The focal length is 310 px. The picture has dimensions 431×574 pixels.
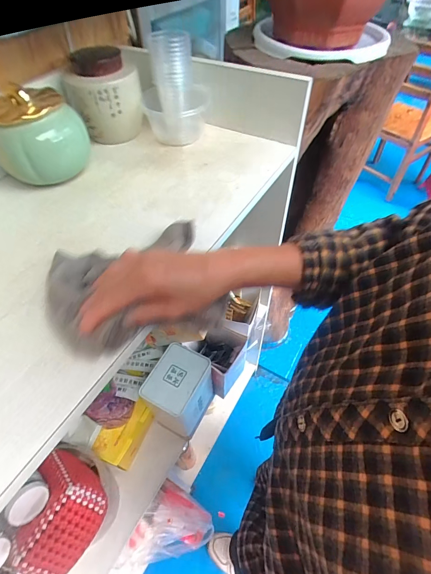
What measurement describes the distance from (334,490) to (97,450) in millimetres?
567

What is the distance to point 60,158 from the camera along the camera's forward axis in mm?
469

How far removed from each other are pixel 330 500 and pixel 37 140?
53.2 cm

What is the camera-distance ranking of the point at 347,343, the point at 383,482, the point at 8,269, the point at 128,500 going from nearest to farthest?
the point at 383,482, the point at 347,343, the point at 8,269, the point at 128,500

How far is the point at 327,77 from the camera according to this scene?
1.657 feet

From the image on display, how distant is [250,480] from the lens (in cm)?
115.6

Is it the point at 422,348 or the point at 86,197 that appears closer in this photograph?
the point at 422,348

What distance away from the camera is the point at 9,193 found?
0.471 m

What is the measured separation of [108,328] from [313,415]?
192mm

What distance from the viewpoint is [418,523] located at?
150 mm

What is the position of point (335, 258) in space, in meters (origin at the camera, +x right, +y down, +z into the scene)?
(0.125, -0.030, 0.320)

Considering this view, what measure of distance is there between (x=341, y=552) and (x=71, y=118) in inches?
21.82

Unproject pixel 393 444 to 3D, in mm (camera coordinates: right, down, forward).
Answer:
(103, 91, 178)

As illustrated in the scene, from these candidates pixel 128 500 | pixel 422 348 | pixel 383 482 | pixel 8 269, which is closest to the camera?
pixel 383 482

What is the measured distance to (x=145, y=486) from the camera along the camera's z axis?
67.2cm

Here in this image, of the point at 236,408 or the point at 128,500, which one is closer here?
the point at 128,500

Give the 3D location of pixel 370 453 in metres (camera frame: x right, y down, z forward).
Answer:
(0.094, 0.102, 0.187)

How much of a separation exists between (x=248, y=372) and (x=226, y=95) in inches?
39.96

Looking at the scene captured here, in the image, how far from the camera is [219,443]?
119.4 cm

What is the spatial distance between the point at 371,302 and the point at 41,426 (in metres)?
0.306

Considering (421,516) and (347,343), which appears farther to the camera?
(347,343)

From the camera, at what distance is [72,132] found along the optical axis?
0.458 meters

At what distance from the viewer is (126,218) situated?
0.435m
